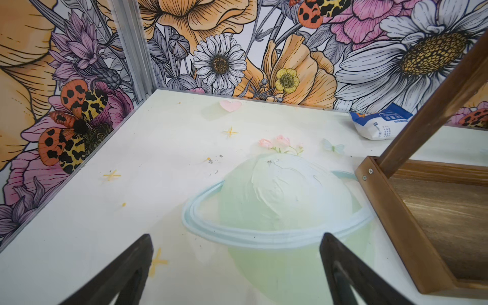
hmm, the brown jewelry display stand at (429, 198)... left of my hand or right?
Right.
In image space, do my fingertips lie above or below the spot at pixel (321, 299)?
Above.
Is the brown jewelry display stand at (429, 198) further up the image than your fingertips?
Yes.
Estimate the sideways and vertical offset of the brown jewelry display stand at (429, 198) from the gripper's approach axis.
Right by 0.279 m, down by 0.087 m.
